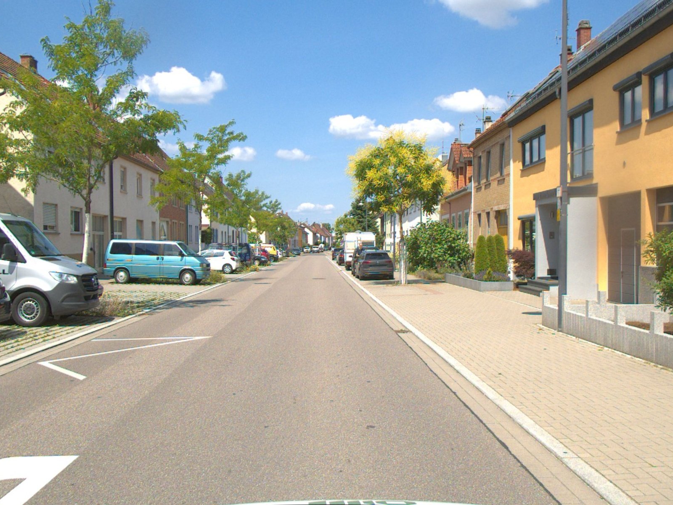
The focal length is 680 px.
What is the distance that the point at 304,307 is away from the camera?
59.8ft

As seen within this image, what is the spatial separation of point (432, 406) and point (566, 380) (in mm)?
2059

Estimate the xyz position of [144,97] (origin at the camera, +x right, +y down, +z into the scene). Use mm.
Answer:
(-4823, -3718, 17017)

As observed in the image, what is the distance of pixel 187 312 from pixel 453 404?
12.0 metres

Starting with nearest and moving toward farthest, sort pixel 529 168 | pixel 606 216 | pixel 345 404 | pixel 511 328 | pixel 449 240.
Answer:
pixel 345 404, pixel 511 328, pixel 606 216, pixel 529 168, pixel 449 240

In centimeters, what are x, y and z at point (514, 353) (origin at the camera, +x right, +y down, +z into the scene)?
(260, 141, 996)

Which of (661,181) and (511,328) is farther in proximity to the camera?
(661,181)

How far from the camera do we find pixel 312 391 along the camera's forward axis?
24.7ft

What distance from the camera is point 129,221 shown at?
44050 mm

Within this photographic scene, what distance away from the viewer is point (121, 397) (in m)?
7.40

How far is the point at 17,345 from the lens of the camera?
1161 cm

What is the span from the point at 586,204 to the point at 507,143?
35.6ft

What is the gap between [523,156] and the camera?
2821 cm

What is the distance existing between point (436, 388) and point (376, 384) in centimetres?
72

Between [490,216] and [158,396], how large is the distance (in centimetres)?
2843

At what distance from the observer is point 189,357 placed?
1016 centimetres

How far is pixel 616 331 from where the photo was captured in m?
10.2

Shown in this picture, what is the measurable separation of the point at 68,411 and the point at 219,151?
26.5 m

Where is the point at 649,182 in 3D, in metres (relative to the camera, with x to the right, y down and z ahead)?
(7.77, -1.67, 16.98)

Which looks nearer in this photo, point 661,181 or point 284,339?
point 284,339

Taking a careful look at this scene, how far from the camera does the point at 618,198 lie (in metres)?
19.5

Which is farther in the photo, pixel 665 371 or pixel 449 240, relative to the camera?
pixel 449 240

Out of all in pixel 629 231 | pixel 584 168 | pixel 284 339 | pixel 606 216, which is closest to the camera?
pixel 284 339
